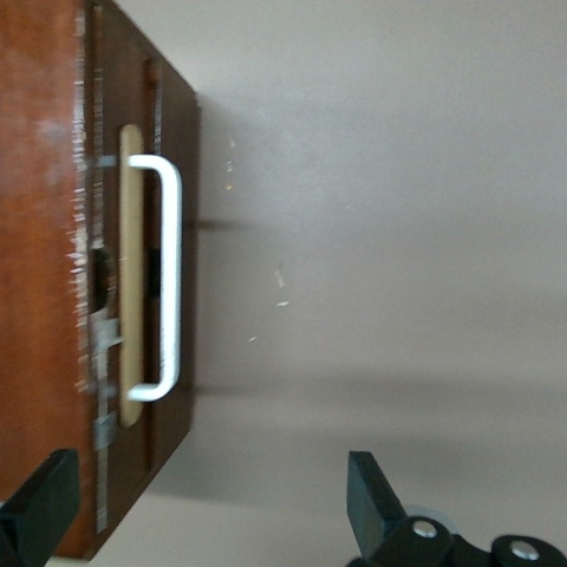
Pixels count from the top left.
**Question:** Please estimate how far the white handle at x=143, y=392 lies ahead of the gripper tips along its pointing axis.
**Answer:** 146 millimeters

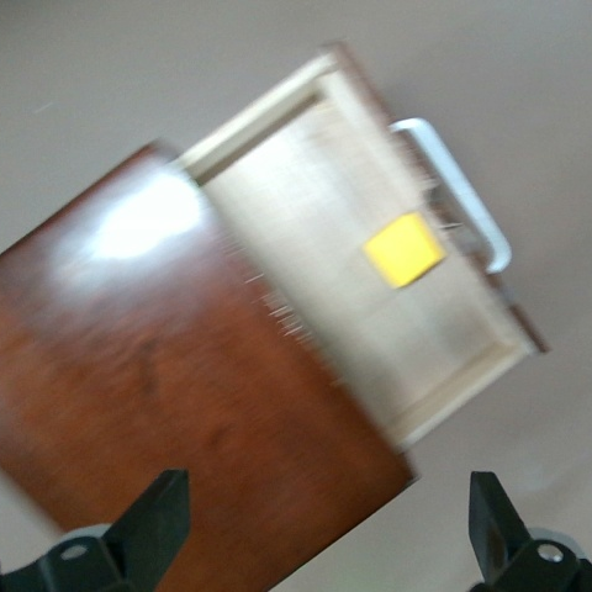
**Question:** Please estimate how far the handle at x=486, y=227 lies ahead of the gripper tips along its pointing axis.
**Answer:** 304 millimeters

